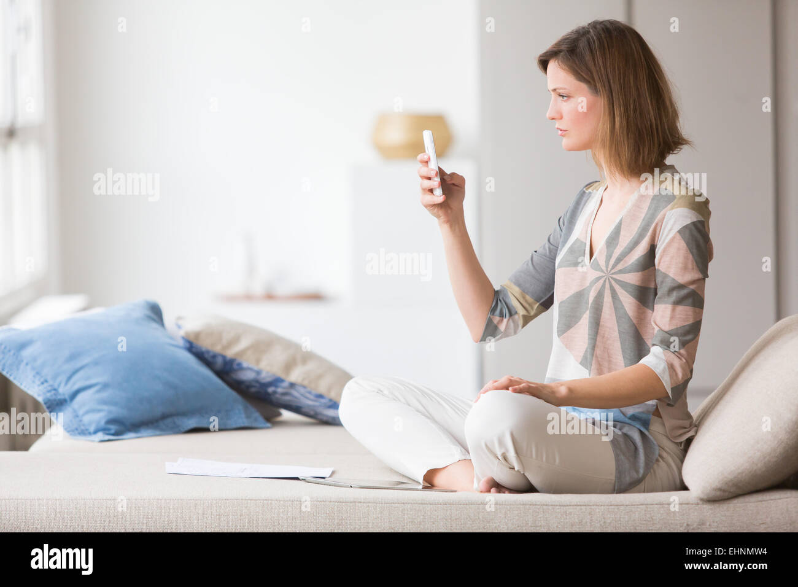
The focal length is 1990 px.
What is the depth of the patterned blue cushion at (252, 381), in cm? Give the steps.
Opposite edges: (188, 351), (338, 411)
Physical size ≈ 35.3 cm
Size in the image = √((338 − 188)² + (411 − 351)²) = 162 px
Depth = focal length × physical size ÷ size in the image = 1990 × 35.3 ÷ 162 = 433.6 cm
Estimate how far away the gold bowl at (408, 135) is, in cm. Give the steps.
Opposite edges: (372, 135), (452, 135)
Physical size ≈ 26.9 cm
Size in the image = 452 − 372 = 80 px
Depth = focal length × physical size ÷ size in the image = 1990 × 26.9 ÷ 80 = 669.1 cm
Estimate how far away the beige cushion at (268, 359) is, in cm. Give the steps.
Opposite edges: (185, 318), (345, 384)
Physical size ≈ 38.0 cm
Size in the image = √((345 − 185)² + (384 − 318)²) = 173 px
Depth = focal length × physical size ÷ size in the image = 1990 × 38.0 ÷ 173 = 437.1 cm
